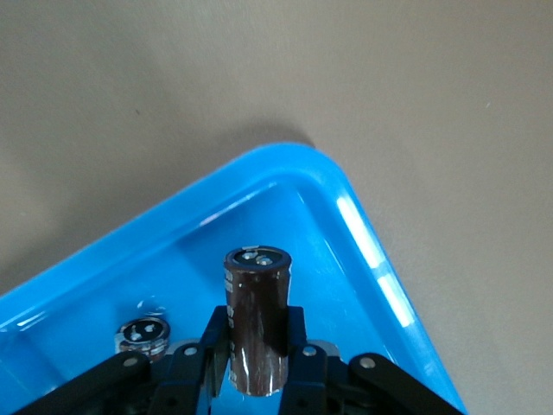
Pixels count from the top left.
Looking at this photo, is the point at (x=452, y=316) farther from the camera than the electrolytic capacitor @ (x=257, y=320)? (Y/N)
Y.

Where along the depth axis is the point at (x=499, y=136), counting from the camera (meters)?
0.193 m.

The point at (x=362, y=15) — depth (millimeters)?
173 mm.

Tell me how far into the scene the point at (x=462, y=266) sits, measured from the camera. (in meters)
0.213 m.

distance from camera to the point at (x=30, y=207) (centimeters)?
18.8 cm.

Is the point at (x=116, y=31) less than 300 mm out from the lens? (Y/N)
Y.

